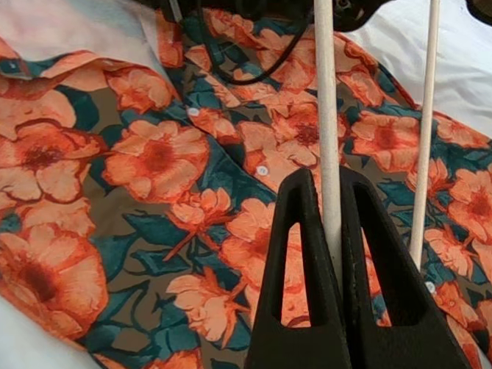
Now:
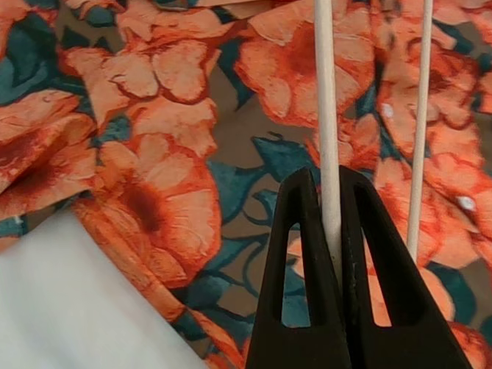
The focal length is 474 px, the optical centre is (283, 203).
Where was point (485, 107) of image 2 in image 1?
[357, 150]
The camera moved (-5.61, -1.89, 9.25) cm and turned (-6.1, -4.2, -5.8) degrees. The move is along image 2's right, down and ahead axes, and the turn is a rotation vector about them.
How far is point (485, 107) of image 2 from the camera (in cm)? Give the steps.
In image 1: (357, 150)
Lens distortion: small
Corrected for the turn = (357, 150) rotated by (6.1, 4.2, 5.8) degrees = (402, 107)
Parallax in x = 402 − 485 = -83 px
Pixels from centre = 402 − 283 = 119 px
Depth = (focal length × move right − pixels from centre × move ahead) ÷ parallax = (474 × (-5.61) − 119 × 9.25) ÷ (-83) = (-2659.14 − 1100.75) ÷ (-83) = -3759.89 ÷ (-83) = 45.3 cm
